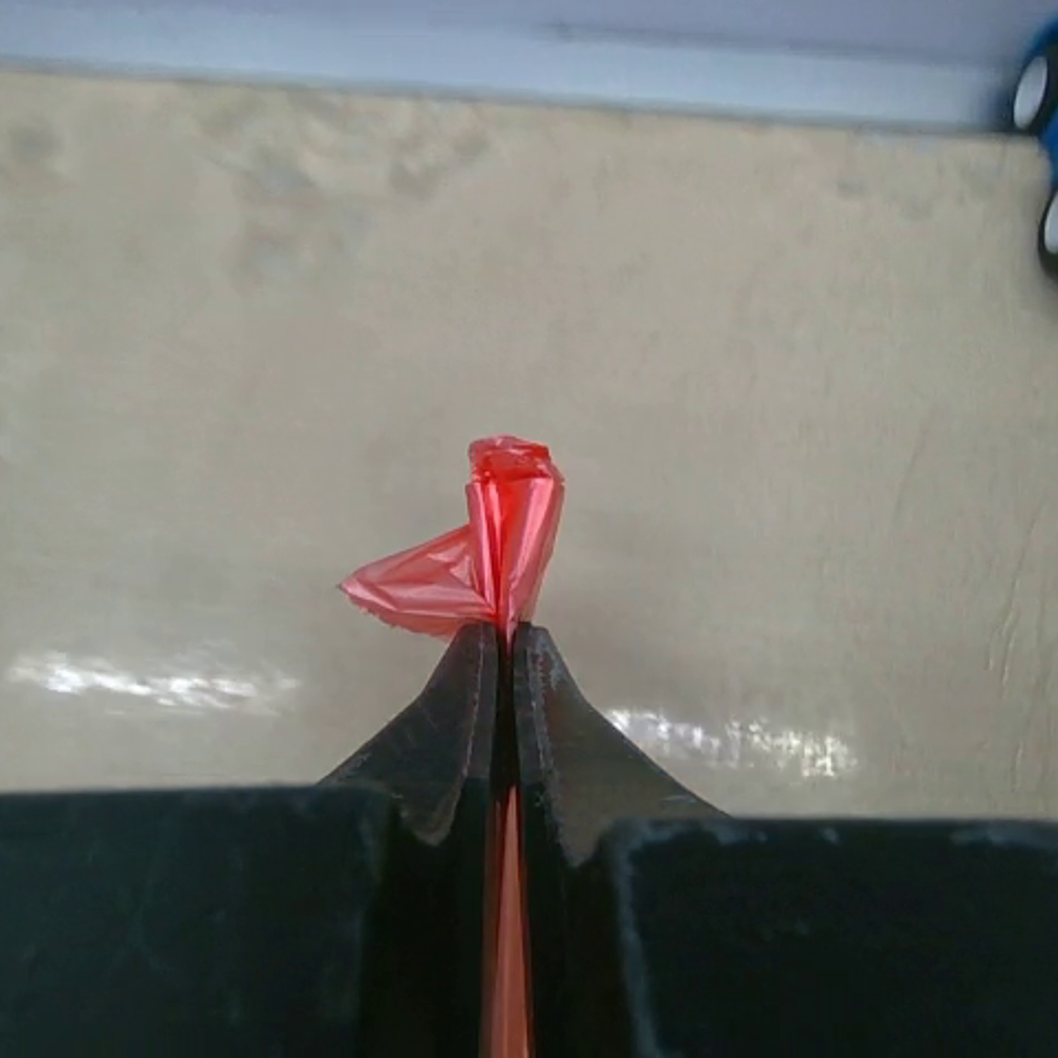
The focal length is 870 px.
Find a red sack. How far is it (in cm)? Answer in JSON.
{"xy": [481, 571], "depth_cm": 14.4}
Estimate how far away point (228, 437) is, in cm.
21.9
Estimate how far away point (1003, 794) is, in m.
0.202
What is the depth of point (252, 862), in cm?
3.2
